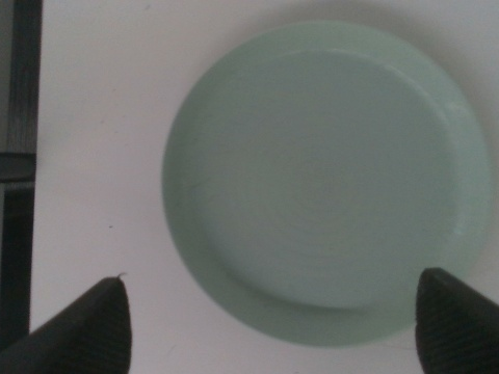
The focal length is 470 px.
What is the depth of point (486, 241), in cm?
27.7
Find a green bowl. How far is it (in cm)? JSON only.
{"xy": [327, 167], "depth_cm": 28.2}
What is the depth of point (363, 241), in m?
0.279
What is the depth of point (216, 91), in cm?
28.5
